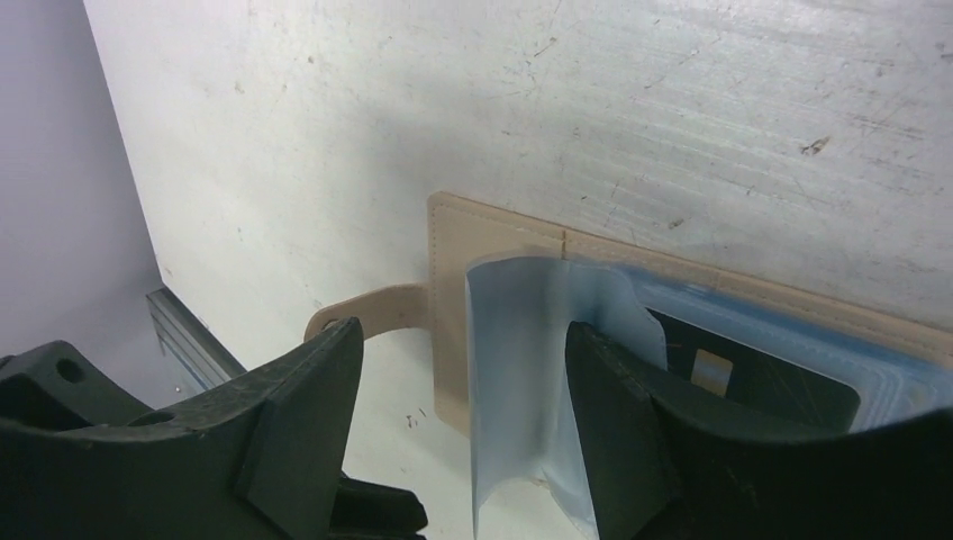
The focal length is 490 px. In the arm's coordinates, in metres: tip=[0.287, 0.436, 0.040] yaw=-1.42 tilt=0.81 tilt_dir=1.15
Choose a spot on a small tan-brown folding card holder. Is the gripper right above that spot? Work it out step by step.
Small tan-brown folding card holder: at (478, 233)
Where the gripper would land: (467, 326)
Offset right in the picture ~ -0.019 m (measured parallel to the ground, though from here the point appears right of the landing spot)
Offset up in the picture ~ 0.018 m
Picture right, in the arm's axes = (cos(yaw), sin(yaw)) = (cos(-1.42), sin(-1.42)) = (0.150, -0.989)
Picture up, in the arm's axes = (-sin(yaw), cos(yaw)) = (0.989, 0.150)
Move = offset right * picture right + offset up * picture up = -0.019 * (0.150, -0.989) + 0.018 * (0.989, 0.150) = (0.015, 0.021) m
Goal = tip + move = (0.287, 0.436) + (0.015, 0.021) = (0.302, 0.457) m
Distance to move = sqrt(0.015**2 + 0.021**2) = 0.026 m
Lined up (within 0.02 m)? 0.026 >= 0.02, so no
